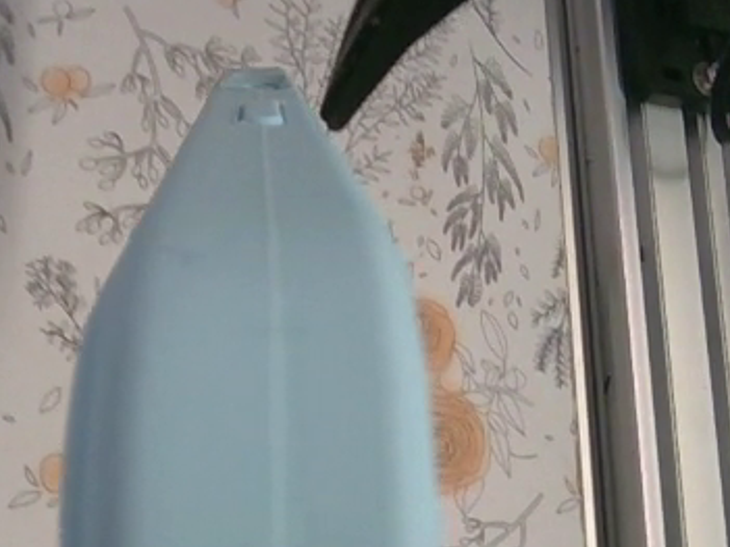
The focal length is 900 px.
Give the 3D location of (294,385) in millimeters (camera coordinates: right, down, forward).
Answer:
(-5, 8, 64)

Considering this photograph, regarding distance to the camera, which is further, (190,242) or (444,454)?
(444,454)

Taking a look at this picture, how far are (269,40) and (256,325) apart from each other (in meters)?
0.305

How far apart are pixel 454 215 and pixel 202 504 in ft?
1.029

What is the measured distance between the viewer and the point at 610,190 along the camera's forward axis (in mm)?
402

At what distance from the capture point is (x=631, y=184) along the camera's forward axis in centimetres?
40.7

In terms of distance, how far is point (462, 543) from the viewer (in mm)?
332

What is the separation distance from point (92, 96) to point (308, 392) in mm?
280

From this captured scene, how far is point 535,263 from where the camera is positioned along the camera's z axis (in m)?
0.379

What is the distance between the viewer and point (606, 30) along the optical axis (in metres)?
0.424

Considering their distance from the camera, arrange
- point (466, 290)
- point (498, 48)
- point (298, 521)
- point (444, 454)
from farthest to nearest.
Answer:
point (498, 48) → point (466, 290) → point (444, 454) → point (298, 521)

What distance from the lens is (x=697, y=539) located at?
372 millimetres

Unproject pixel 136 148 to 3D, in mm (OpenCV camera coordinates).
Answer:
(-83, -45, 320)

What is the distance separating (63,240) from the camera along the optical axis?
30.0 cm

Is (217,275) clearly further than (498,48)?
No

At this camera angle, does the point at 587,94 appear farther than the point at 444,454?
Yes

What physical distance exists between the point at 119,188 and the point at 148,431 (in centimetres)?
26.4

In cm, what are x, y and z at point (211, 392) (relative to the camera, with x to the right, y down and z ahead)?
(-1.1, 0.8, 6.3)

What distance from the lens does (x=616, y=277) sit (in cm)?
39.2

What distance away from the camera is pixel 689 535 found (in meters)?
0.371

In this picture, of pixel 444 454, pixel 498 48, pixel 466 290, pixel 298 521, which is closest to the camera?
pixel 298 521

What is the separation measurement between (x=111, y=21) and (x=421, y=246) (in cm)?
14.4
